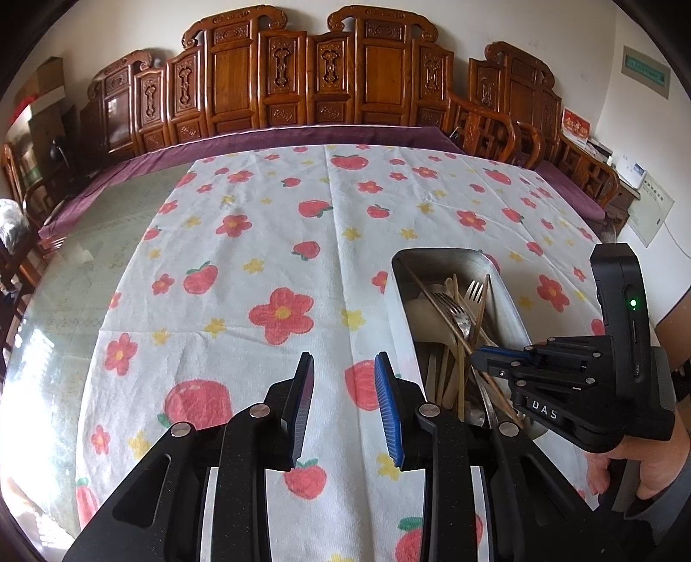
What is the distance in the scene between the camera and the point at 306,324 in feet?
0.88

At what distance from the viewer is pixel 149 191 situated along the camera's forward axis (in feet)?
1.50

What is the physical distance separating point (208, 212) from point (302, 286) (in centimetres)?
24.3

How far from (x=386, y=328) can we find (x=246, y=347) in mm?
143

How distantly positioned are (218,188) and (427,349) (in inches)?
17.86

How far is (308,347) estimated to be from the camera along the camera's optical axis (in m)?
0.25

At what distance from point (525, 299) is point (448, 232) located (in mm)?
154

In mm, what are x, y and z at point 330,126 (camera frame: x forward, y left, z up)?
(991, 65, 727)

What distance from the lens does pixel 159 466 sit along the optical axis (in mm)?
50

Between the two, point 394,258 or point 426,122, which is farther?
point 426,122

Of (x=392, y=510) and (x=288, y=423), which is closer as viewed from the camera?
(x=288, y=423)

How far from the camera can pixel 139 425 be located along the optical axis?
183 millimetres

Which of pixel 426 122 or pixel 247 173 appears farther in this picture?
pixel 426 122

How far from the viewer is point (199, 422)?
197 millimetres

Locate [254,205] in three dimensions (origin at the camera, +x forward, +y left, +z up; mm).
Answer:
(401, 148, 145)

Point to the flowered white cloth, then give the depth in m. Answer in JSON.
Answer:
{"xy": [280, 242], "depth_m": 0.345}

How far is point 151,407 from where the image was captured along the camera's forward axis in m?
0.20

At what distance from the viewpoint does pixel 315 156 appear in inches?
20.68
